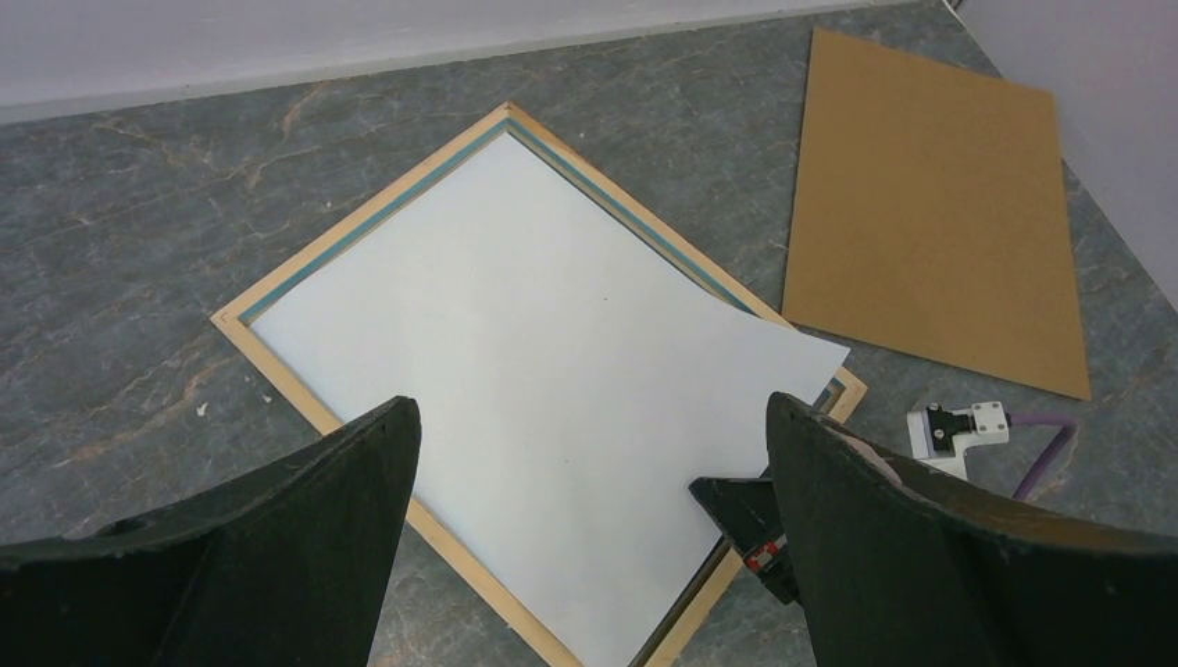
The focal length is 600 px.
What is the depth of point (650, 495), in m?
0.48
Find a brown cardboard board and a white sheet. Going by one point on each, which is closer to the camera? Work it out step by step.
Brown cardboard board: pixel (930, 270), depth ≈ 59.7 cm
White sheet: pixel (500, 309), depth ≈ 52.6 cm
Depths: 52.6 < 59.7
Answer: white sheet
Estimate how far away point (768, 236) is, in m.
0.59
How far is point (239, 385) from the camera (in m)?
0.47
